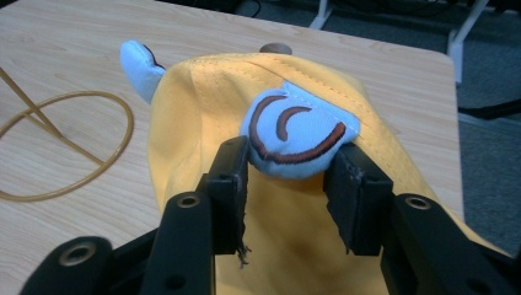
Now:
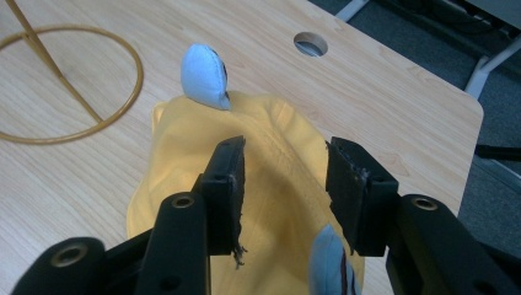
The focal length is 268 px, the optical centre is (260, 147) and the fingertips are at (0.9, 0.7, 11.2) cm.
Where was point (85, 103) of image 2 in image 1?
[86, 153]
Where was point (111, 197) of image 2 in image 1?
[124, 225]
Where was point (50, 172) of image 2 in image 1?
[66, 218]
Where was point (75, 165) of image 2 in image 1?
[87, 206]
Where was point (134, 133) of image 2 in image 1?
[135, 165]
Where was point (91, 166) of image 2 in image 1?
[101, 203]
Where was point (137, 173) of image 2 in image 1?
[144, 199]
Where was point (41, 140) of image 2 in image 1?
[52, 193]
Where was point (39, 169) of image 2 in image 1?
[55, 218]
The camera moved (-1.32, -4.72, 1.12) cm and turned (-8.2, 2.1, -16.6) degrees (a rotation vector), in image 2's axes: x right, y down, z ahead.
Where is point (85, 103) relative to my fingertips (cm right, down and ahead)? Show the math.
Match in image 1: (86, 153)
Lens distortion: small
Corrected for the turn = (86, 153) rotated by (8.2, -2.1, 16.6) degrees = (79, 61)
Disparity in y = 61 - 103 = -42 px
Pixels from centre = 61 - 147 = -86 px
Depth = (focal length * move down - pixels from centre * move ahead) / disparity = (268 * (-4.72) - (-86) * 1.12) / (-42) = (-1264.96 - (-96.32)) / (-42) = -1168.64 / (-42) = 27.8 cm
Right of the camera ≈ -18.3 cm
Down from the camera ≈ -4.5 cm
From the fingertips = (right, down, depth) - fingertips = (-18.3, -4.5, 27.8) - (0.9, 0.7, 11.2) = (-19.2, -5.2, 16.6) cm
If I closed now, would that point be between the fingertips? no
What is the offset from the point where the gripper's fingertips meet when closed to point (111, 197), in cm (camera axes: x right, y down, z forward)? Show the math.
Match in image 1: (124, 225)
Lens distortion: small
Corrected for the turn = (124, 225) rotated by (8.2, -2.1, 16.6) degrees = (103, 144)
Disparity in y = 144 - 197 = -53 px
Pixels from centre = 144 - 147 = -3 px
Depth = (focal length * move down - pixels from centre * move ahead) / disparity = (268 * (-4.72) - (-3) * 1.12) / (-53) = (-1264.96 - (-3.36)) / (-53) = -1261.6 / (-53) = 23.8 cm
Right of the camera = (x - centre x) * depth / focal length = (111 - 260) * 23.8 / 268 = -13.2 cm
Down from the camera = (y - centre y) * depth / focal length = (197 - 147) * 23.8 / 268 = 4.4 cm
From the fingertips = (right, down, depth) - fingertips = (-13.2, 4.4, 23.8) - (0.9, 0.7, 11.2) = (-14.1, 3.7, 12.6) cm
If I closed now, would that point be between the fingertips? no
